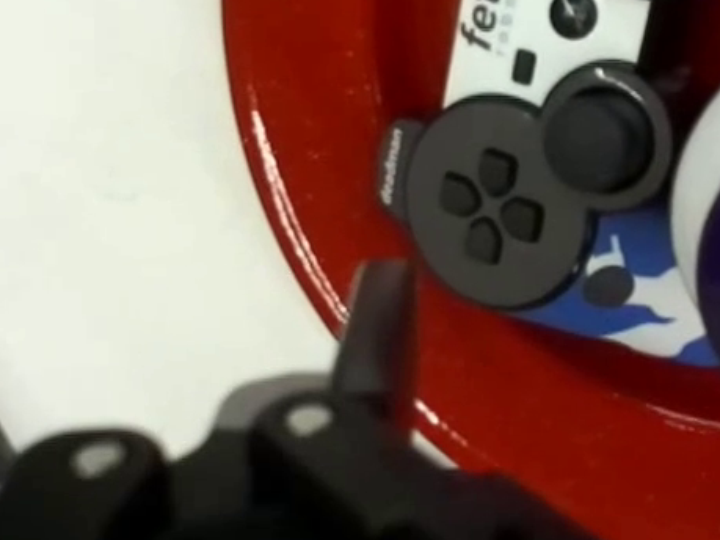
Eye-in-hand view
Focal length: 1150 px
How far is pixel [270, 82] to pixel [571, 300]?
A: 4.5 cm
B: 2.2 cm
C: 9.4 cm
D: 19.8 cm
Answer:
C
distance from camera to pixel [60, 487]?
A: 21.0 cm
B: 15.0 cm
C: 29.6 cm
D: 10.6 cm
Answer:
D
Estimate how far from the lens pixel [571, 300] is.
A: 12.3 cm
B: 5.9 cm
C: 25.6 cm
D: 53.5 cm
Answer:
C
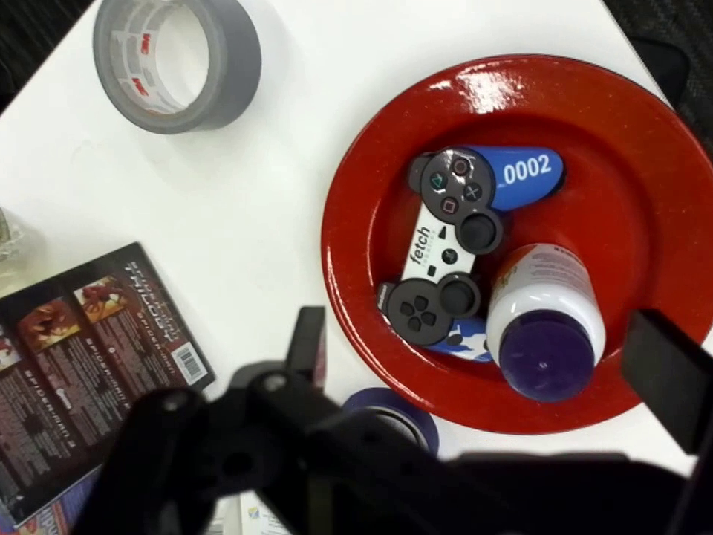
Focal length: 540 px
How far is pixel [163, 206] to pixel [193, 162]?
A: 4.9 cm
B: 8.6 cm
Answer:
A
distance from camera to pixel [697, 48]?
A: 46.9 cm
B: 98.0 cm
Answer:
B
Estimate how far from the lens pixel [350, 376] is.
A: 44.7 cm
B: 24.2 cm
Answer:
A
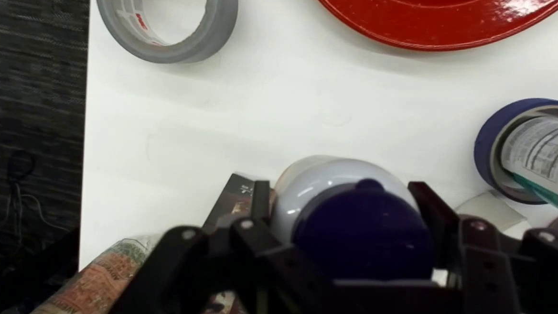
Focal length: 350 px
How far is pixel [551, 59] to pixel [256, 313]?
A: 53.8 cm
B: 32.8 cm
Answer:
B
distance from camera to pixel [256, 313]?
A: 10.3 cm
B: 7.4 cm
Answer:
A
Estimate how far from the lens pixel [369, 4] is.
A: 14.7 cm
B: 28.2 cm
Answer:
B
